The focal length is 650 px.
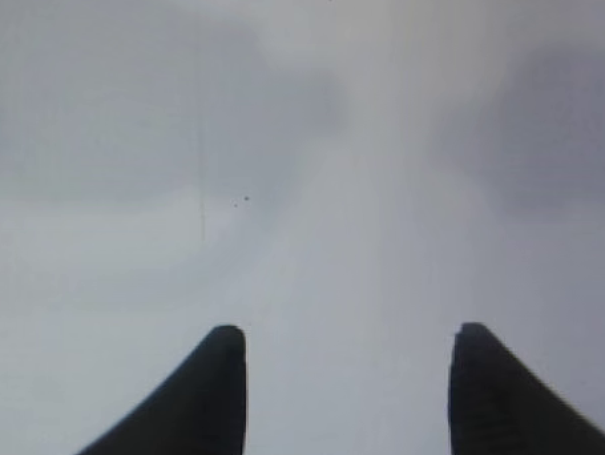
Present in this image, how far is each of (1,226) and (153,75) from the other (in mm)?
80

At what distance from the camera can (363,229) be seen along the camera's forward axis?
0.824 feet

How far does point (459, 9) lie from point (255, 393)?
0.166 meters

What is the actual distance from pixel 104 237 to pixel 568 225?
17.8 cm

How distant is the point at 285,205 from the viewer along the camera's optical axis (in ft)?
0.821

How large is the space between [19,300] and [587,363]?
22.0cm

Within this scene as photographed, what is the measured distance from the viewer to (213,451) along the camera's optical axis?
0.096 m

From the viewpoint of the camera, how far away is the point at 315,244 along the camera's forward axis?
252 mm

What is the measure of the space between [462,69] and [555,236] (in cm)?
7.4

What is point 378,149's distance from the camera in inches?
9.74

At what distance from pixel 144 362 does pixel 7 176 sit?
0.282 ft

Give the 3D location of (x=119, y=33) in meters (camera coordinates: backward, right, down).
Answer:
(-0.243, -0.067, -0.071)

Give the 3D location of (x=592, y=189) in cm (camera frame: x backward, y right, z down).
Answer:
(-24.9, 11.2, -1.5)

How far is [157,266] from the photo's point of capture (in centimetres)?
25.3

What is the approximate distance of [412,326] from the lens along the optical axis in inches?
10.07

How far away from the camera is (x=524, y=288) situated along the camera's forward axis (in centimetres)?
25.4

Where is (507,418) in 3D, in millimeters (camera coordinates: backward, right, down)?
(-87, 27, 25)

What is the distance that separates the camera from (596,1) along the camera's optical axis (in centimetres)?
24.0
